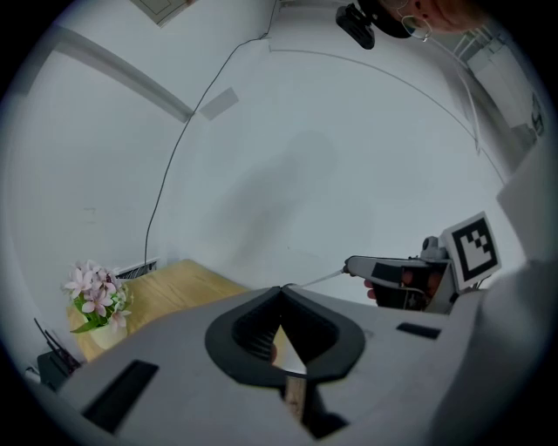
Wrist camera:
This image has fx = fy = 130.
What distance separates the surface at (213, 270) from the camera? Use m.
I'd say 0.643 metres.

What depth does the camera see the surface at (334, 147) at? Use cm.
About 49.5 centimetres.

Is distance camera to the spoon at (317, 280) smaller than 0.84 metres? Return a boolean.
True

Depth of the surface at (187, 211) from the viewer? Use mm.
642 millimetres or so.

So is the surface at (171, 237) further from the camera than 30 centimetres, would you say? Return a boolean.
True

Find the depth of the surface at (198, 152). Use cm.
It's 60.4 centimetres away.

